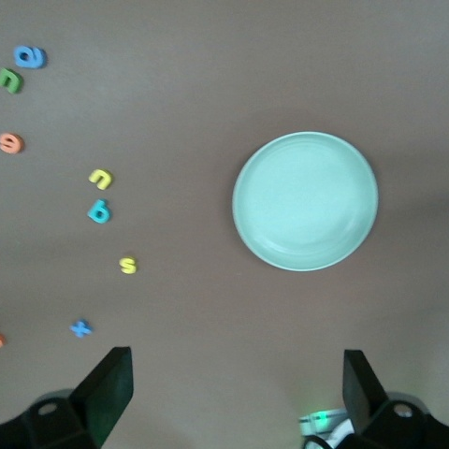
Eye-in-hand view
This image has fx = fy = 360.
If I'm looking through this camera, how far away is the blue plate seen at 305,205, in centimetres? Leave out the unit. 52.3
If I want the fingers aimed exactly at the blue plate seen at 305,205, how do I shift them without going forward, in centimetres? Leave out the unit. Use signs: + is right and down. (7.2, -4.7)
